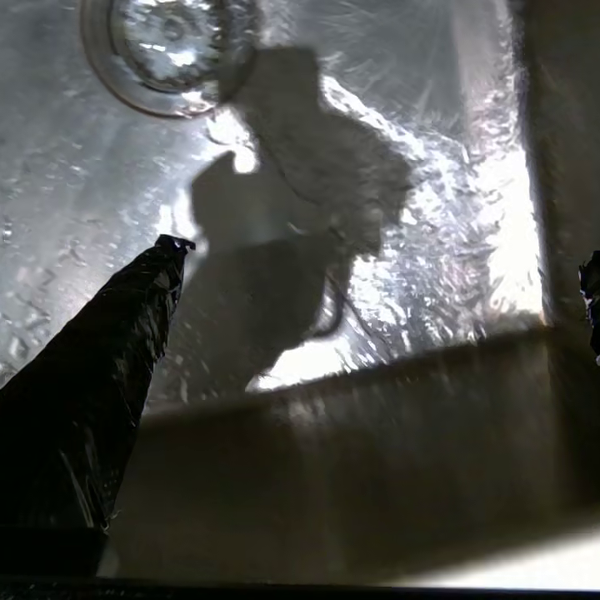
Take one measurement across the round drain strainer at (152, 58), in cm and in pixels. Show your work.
Physical size ≈ 10.2 cm
Edge pixels: (89, 58), (251, 58)
Size in the image = 251 - 89 = 162 px
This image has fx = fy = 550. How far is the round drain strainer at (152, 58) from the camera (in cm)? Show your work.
Depth = focal length · physical size / size in the image = 550 · 10.2 / 162 = 34.6 cm
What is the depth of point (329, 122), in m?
0.371
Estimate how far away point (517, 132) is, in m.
0.376
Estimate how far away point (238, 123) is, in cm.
36.5
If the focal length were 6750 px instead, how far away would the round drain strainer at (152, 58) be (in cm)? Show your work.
Depth = focal length · physical size / size in the image = 6750 · 10.2 / 162 = 425.0 cm
